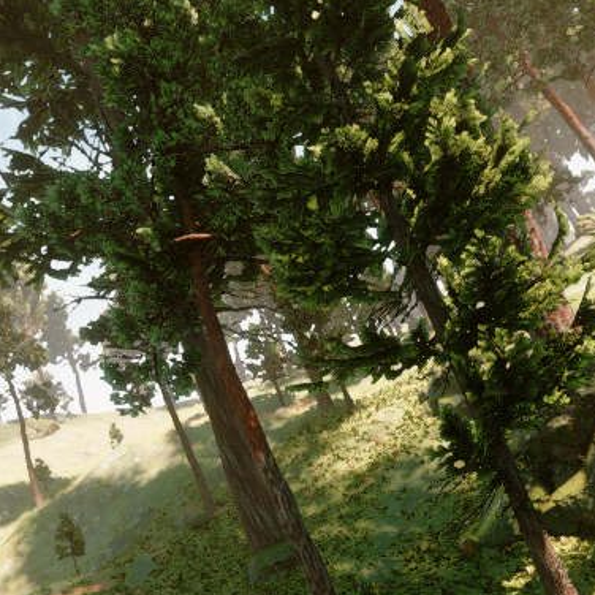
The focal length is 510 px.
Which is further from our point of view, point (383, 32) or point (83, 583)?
point (83, 583)

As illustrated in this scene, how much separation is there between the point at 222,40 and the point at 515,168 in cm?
1054

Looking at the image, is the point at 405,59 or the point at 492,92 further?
the point at 492,92

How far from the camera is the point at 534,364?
11.0 metres

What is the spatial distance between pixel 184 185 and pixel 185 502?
24.7 m

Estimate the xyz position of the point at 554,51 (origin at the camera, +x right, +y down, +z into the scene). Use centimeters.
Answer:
(1619, -1547, 3822)

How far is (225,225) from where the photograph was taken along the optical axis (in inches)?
668

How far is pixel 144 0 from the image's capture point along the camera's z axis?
1497cm

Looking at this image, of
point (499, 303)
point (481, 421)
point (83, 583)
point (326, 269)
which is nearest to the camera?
point (481, 421)

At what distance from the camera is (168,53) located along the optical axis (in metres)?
17.7

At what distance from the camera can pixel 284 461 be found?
112 ft

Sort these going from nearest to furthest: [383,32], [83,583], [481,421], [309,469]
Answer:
[481,421]
[383,32]
[83,583]
[309,469]

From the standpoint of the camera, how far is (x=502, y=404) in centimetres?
1169

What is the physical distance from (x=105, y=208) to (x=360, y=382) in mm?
31636

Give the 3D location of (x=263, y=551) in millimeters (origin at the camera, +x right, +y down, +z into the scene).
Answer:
(-1586, 11836, 22136)

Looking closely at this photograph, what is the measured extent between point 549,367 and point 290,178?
834 cm

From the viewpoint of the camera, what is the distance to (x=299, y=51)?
1626 centimetres

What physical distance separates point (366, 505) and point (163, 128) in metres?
18.9

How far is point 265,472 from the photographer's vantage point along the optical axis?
15.6 metres

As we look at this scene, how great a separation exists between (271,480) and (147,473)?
1267 inches

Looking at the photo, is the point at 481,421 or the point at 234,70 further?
the point at 234,70

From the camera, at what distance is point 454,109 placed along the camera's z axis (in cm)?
1252

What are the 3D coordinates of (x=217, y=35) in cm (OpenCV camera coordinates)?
(-270, -817, 1723)
